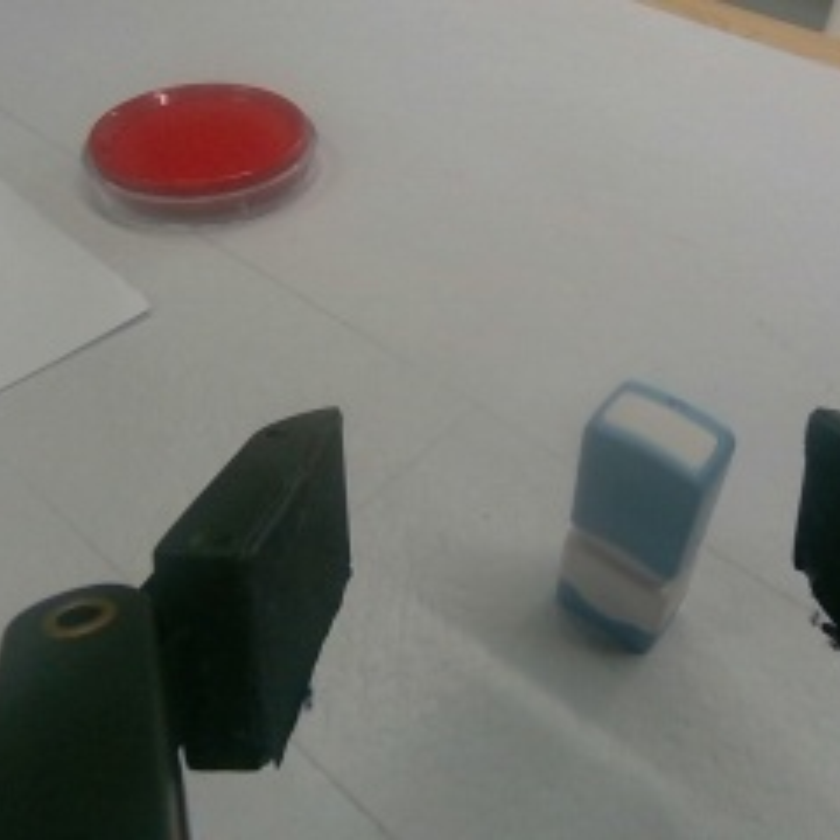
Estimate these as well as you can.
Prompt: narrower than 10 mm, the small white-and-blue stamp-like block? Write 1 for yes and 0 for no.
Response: 0

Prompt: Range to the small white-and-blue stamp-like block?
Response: 126 mm

